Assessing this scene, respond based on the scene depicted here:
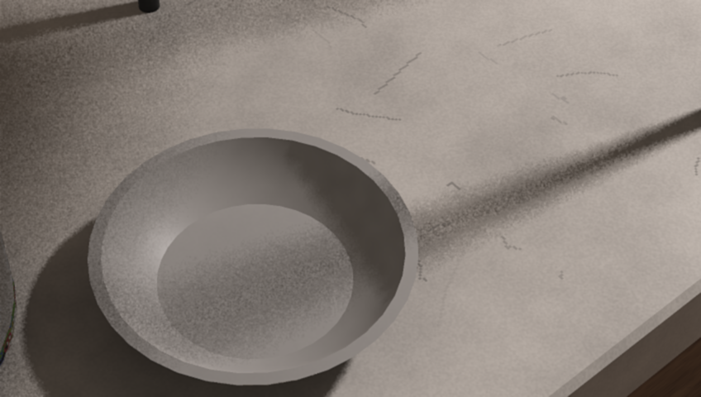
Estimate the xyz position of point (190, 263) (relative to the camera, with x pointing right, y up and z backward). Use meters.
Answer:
(-0.038, -0.015, -0.331)

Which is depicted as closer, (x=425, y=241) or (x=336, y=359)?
(x=336, y=359)

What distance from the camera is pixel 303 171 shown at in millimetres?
343

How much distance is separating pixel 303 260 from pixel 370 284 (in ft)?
0.060

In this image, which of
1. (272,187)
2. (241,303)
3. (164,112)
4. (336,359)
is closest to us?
(336,359)

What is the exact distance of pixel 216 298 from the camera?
325mm

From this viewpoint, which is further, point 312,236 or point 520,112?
point 520,112

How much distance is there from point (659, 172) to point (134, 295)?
0.138 meters

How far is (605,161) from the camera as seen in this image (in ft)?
1.188

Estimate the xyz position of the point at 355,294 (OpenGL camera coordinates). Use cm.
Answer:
(0.1, -2.2, -32.6)

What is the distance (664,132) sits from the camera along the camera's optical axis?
0.369 meters

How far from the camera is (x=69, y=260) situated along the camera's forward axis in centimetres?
33.6

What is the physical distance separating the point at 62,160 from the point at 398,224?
0.092 meters

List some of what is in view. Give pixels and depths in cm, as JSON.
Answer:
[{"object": "bowl", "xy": [253, 256], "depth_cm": 33.3}]

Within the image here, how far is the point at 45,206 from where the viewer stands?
347mm

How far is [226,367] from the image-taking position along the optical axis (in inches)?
12.09

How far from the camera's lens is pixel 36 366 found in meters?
0.316

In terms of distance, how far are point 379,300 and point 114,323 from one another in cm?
6.0
